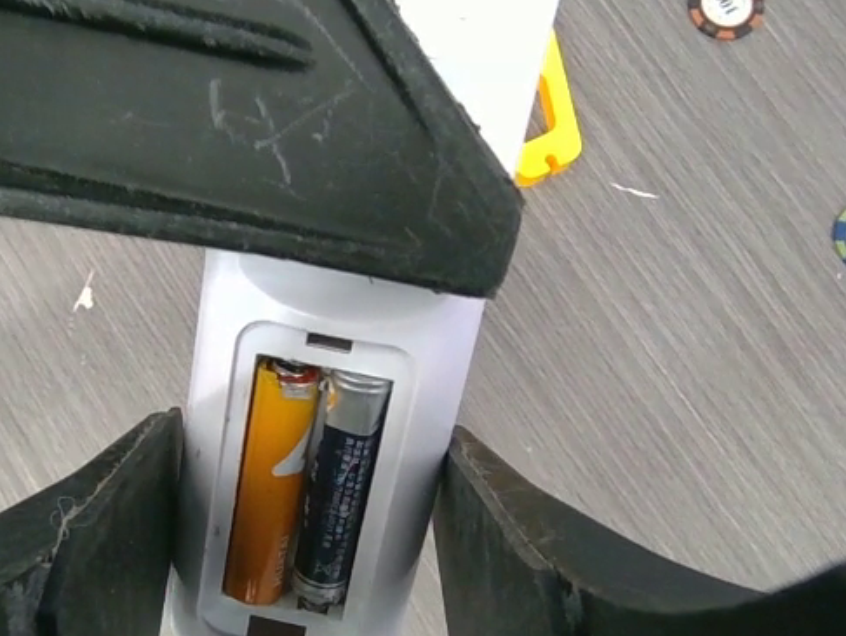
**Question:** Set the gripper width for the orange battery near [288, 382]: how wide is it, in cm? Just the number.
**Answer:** 1.0

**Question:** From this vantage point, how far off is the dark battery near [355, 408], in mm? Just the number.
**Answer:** 118

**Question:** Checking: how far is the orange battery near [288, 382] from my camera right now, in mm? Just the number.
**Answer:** 119

